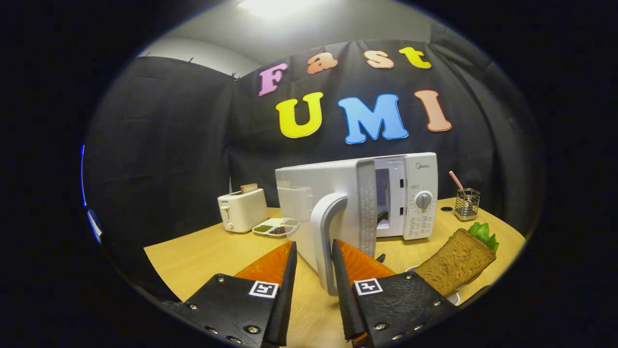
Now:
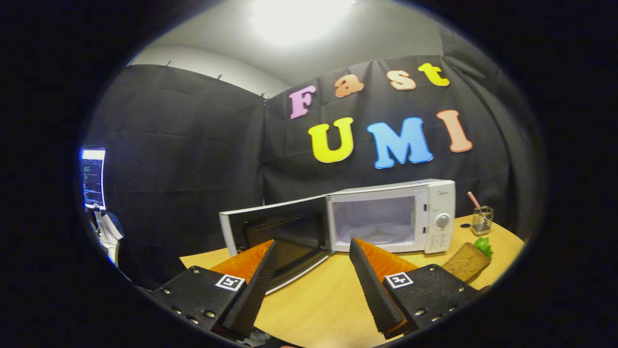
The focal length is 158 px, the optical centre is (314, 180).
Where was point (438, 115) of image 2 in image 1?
[416, 94]
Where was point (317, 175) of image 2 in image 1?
[284, 152]
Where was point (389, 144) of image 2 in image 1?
[361, 119]
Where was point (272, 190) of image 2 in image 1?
[238, 169]
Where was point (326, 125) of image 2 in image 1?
[295, 100]
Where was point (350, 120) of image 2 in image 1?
[320, 94]
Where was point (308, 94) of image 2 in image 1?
[279, 71]
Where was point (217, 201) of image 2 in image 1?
[181, 184]
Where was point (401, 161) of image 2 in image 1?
[374, 137]
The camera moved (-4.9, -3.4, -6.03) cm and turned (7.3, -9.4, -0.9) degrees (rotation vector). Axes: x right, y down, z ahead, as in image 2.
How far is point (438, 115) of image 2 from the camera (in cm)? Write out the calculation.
In image 1: (416, 94)
Lens distortion: too large to triangulate
Estimated depth ≈ 62.2 cm
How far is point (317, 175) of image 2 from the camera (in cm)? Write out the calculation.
In image 1: (284, 152)
Lens distortion: small
Without the rotation = (284, 152) rotated by (-7.3, 9.4, 0.9) degrees = (311, 173)
Disparity in x = 311 - 317 = -6 px, too small to triangulate
Estimated depth ≈ 104.7 cm
